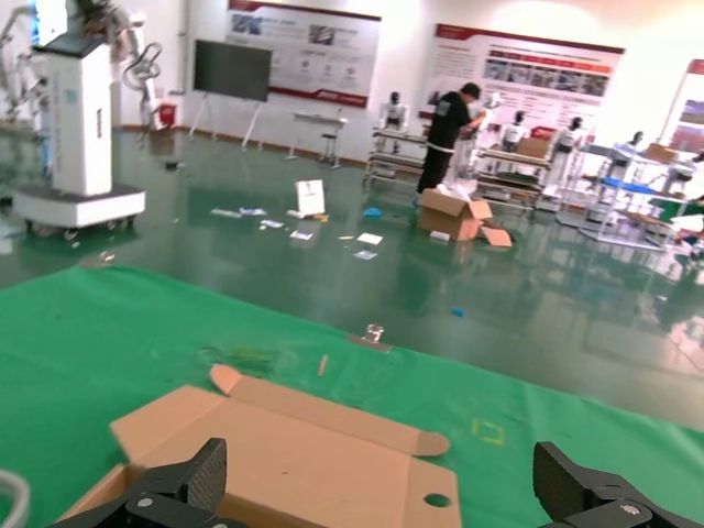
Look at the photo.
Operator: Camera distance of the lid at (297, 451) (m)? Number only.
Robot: 0.43
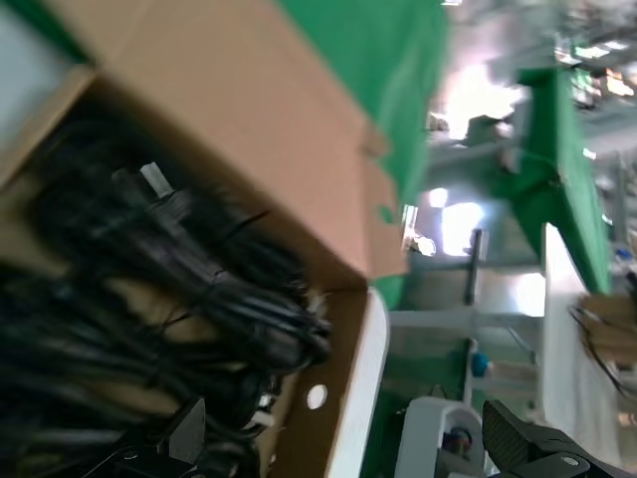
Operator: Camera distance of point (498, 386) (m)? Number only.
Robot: 2.02
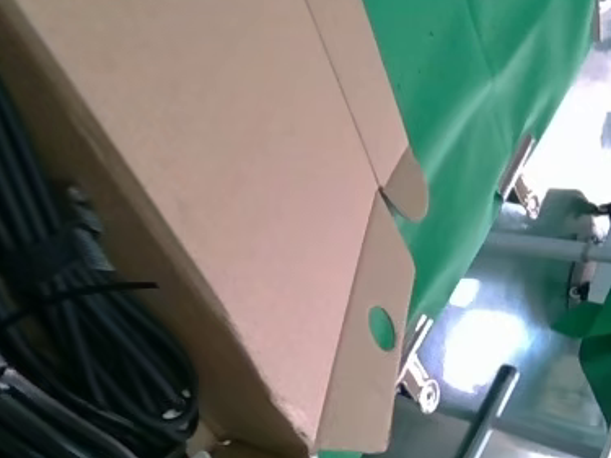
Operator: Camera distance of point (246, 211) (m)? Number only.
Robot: 0.24
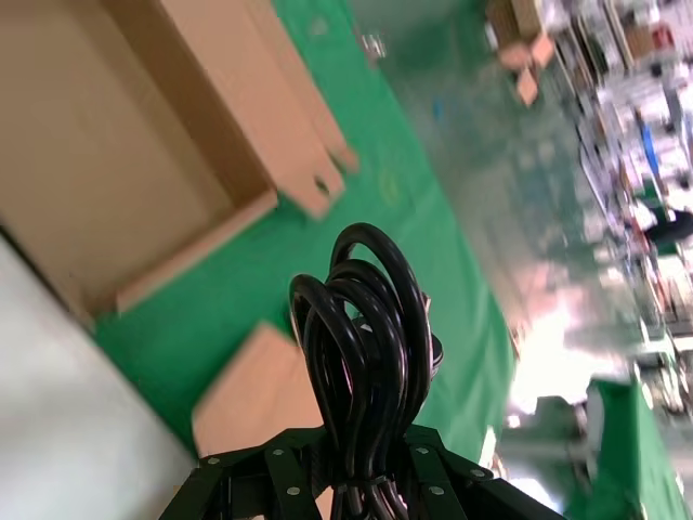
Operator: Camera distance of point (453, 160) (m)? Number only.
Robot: 2.82
